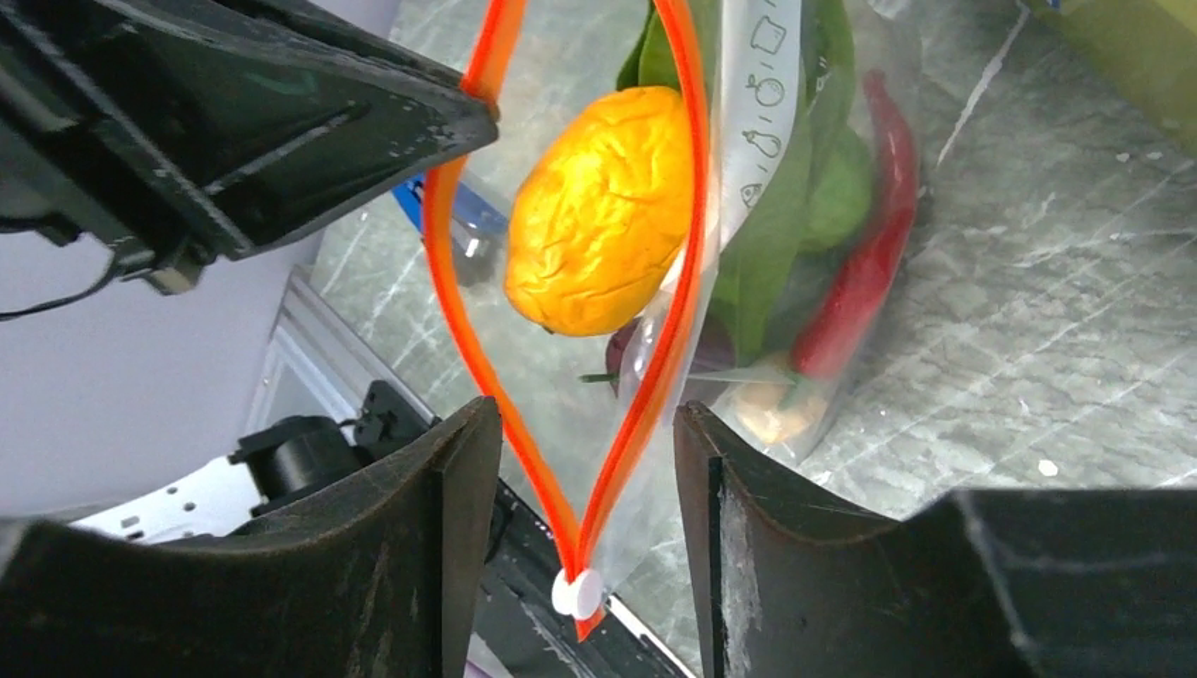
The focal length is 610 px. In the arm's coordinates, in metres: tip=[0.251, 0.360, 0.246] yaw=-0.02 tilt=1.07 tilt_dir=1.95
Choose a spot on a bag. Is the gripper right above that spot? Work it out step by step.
Bag: at (666, 247)
Going straight down, the gripper lands at: (650, 408)
Error right in the picture ≈ -0.003 m
Error up in the picture ≈ 0.050 m
Picture right, in the arm's axes = (cos(yaw), sin(yaw)) = (cos(-0.02), sin(-0.02)) = (1.000, -0.020)
Picture up, in the arm's axes = (-sin(yaw), cos(yaw)) = (0.020, 1.000)
Move = error right × picture right + error up × picture up = -0.003 × (1.000, -0.020) + 0.050 × (0.020, 1.000) = (-0.002, 0.050) m
New position = tip + move = (0.251, 0.360) + (-0.002, 0.050) = (0.249, 0.410) m
Distance to move = √((-0.002)² + 0.050²) = 0.050 m
Lined up (within 0.02 m)? 0.050 ≥ 0.02, so no
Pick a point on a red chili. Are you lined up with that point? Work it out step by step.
Red chili: at (829, 339)
Going straight down, the gripper lands at: (650, 408)
Error right in the picture ≈ 0.006 m
Error up in the picture ≈ 0.028 m
Picture right, in the arm's axes = (cos(yaw), sin(yaw)) = (cos(-0.02), sin(-0.02)) = (1.000, -0.020)
Picture up, in the arm's axes = (-sin(yaw), cos(yaw)) = (0.020, 1.000)
Move = error right × picture right + error up × picture up = 0.006 × (1.000, -0.020) + 0.028 × (0.020, 1.000) = (0.007, 0.028) m
New position = tip + move = (0.251, 0.360) + (0.007, 0.028) = (0.258, 0.388) m
Distance to move = √(0.007² + 0.028²) = 0.029 m
Lined up (within 0.02 m)? 0.029 ≥ 0.02, so no
